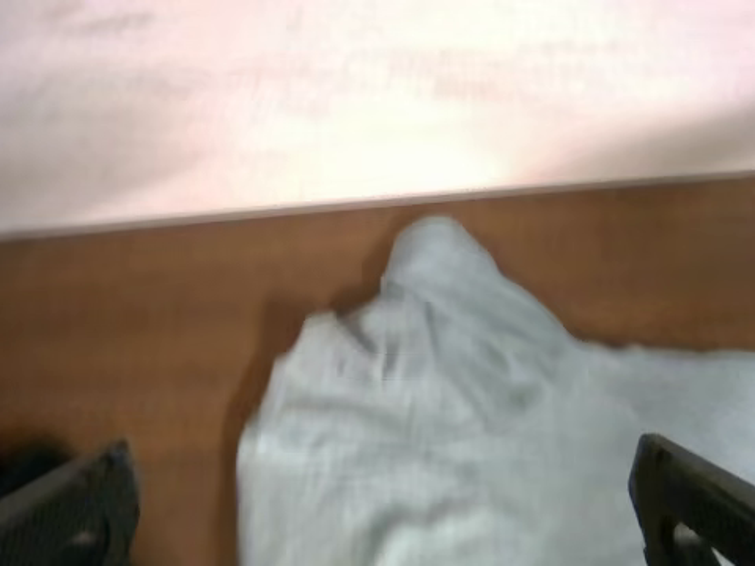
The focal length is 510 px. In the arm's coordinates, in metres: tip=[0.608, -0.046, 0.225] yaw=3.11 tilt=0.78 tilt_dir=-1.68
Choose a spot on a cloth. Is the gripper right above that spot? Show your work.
Cloth: at (447, 425)
Going straight down, the gripper lands at: (355, 458)
Offset right in the image: about 0.058 m
Offset up in the image: about 0.021 m
Image right, in the arm's axes = (cos(yaw), sin(yaw)) = (cos(3.11), sin(3.11)) = (-1.000, 0.032)
Image up, in the arm's axes = (-sin(yaw), cos(yaw)) = (-0.032, -1.000)
Move = offset right * image right + offset up * image up = 0.058 * (-1.000, 0.032) + 0.021 * (-0.032, -1.000) = (-0.059, -0.019) m
Goal = tip + move = (0.608, -0.046) + (-0.059, -0.019) = (0.549, -0.065) m
Distance to move = sqrt((-0.059)^2 + (-0.019)^2) = 0.062 m
Lined up (within 0.02 m)? 0.062 >= 0.02, so no
